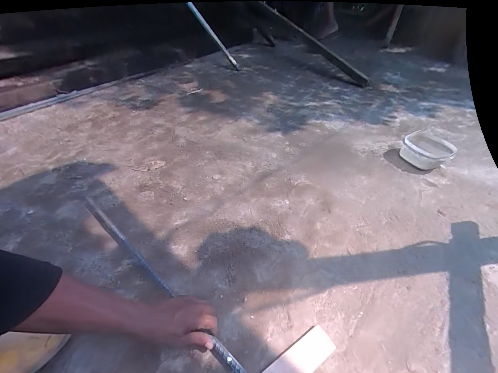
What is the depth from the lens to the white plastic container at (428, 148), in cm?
89.7
